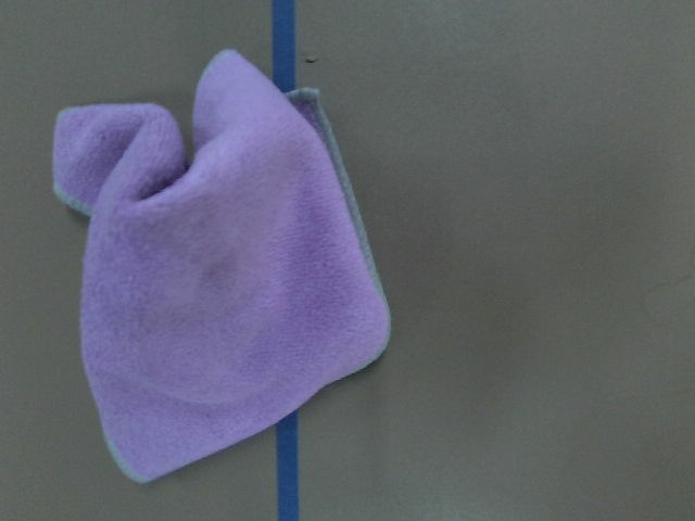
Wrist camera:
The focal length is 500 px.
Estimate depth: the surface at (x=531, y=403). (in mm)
222
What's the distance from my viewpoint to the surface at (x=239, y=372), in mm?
195
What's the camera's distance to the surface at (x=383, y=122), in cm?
21.6
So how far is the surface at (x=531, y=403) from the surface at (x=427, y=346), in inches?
2.1
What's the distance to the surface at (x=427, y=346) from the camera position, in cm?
22.4
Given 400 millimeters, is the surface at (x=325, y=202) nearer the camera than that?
Yes
